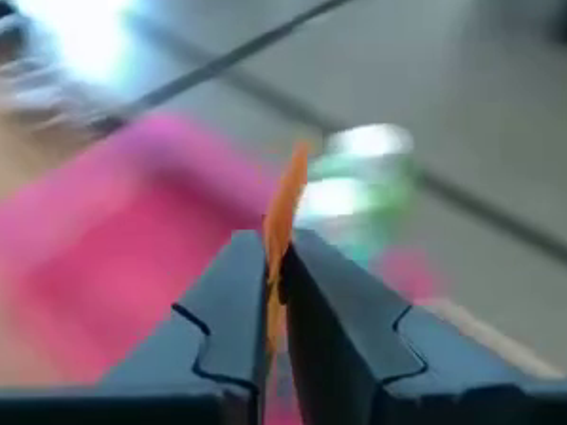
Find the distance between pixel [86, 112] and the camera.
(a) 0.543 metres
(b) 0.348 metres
a
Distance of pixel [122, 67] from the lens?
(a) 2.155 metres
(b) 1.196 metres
a
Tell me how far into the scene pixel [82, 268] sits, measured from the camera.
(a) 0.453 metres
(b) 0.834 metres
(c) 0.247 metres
a
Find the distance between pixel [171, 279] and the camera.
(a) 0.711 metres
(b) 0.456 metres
b
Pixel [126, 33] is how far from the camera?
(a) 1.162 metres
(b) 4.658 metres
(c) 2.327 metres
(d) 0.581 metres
c
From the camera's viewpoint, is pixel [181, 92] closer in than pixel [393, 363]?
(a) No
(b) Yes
a
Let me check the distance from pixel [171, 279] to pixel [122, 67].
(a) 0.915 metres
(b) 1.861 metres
b
